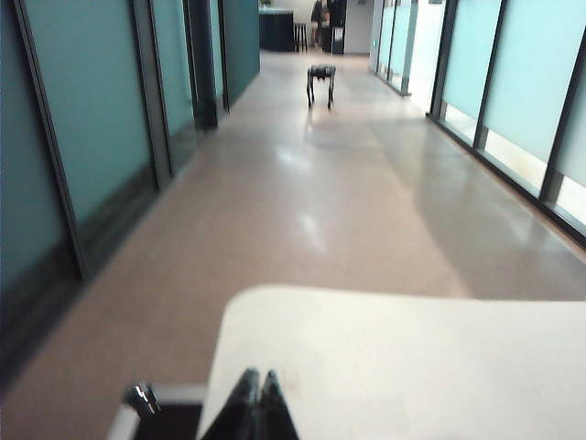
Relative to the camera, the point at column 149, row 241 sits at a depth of 182.9 cm.
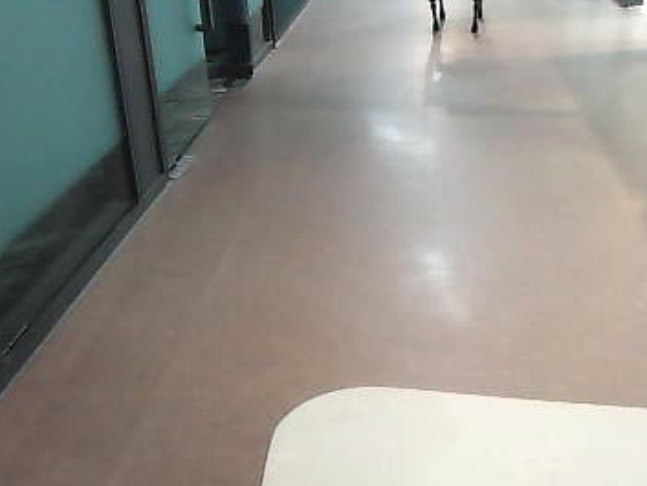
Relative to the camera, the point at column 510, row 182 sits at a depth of 244.7 cm.
